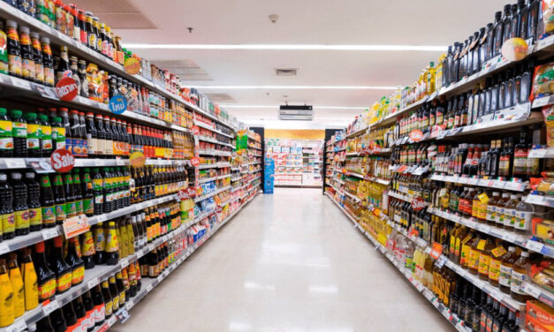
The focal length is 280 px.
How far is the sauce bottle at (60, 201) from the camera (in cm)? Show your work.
Endpoints: (56, 174), (61, 222)
Physical size ≈ 31.1 cm
Size in pixels = √((61 − 56)² + (222 − 174)²) = 48 px
Depth = focal length × physical size / size in pixels = 280 × 31.1 / 48 = 181.4 cm
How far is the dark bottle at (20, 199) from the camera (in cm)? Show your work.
Endpoints: (18, 171), (23, 234)
Physical size ≈ 34.7 cm
Size in pixels = √((23 − 18)² + (234 − 171)²) = 63 px
Depth = focal length × physical size / size in pixels = 280 × 34.7 / 63 = 154.2 cm
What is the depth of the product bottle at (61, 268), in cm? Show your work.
Endpoints: (55, 237), (66, 291)
Physical size ≈ 34.7 cm
Size in pixels = √((66 − 55)² + (291 − 237)²) = 55 px
Depth = focal length × physical size / size in pixels = 280 × 34.7 / 55 = 176.7 cm
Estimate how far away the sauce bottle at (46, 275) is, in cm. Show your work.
Endpoints: (41, 242), (49, 299)
Physical size ≈ 34.7 cm
Size in pixels = √((49 − 41)² + (299 − 242)²) = 58 px
Depth = focal length × physical size / size in pixels = 280 × 34.7 / 58 = 167.5 cm
